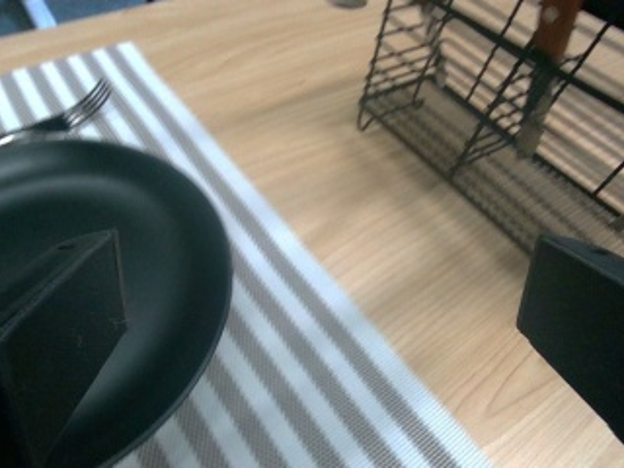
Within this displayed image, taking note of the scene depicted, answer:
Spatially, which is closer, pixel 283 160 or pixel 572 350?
pixel 572 350

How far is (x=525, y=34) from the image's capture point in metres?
0.481

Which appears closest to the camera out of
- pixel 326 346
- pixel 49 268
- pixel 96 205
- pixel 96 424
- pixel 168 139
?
pixel 49 268

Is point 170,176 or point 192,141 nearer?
point 170,176

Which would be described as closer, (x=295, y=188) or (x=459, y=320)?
(x=459, y=320)

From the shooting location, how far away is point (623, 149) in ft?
1.209

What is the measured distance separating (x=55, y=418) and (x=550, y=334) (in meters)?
0.092

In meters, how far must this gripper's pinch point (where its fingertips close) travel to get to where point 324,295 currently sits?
0.145

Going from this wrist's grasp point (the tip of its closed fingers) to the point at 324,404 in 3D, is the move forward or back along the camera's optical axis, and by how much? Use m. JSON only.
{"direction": "forward", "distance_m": 0.105}

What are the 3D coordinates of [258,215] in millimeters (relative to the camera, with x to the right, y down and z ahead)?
(-37, -13, 283)

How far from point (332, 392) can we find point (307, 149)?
0.604ft

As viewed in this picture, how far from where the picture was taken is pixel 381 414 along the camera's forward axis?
8.62 inches

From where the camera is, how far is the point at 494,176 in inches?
13.19

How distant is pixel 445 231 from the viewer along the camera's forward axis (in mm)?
298

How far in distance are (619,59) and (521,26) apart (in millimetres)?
109

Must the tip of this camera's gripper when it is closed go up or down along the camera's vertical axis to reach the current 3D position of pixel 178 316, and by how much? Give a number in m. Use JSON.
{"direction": "down", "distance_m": 0.038}

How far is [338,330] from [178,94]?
240 mm

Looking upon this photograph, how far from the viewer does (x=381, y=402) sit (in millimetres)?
222

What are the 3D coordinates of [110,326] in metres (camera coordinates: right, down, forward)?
(-0.040, 0.019, 0.082)

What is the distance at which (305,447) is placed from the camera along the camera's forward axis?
0.204m

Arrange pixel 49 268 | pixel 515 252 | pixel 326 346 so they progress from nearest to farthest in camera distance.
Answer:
pixel 49 268, pixel 326 346, pixel 515 252

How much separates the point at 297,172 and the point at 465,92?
192 millimetres

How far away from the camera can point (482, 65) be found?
0.426 metres

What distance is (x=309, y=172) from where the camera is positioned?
0.314 metres

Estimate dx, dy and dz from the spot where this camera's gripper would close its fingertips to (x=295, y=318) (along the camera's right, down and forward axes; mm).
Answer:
(-12, 42, 130)

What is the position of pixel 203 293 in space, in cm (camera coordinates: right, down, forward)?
(-5.8, 3.2, 22.3)

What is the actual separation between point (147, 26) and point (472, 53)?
1.074ft
